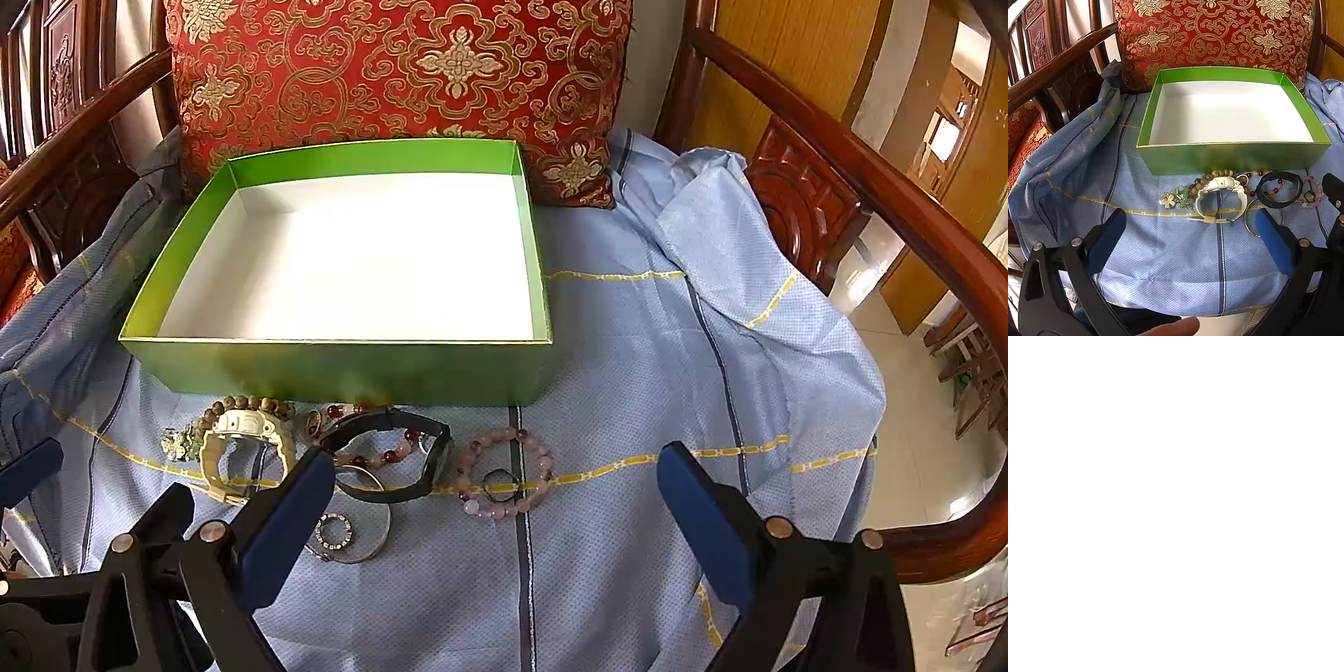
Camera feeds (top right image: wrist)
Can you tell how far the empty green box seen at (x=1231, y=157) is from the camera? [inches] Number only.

7.5

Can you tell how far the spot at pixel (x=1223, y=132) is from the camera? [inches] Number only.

10.4

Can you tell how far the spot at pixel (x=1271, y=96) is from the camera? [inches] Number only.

11.7

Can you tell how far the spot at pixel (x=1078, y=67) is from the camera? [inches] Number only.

8.4

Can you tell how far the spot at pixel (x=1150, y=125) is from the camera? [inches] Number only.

9.2

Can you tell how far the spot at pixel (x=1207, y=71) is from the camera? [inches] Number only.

10.8

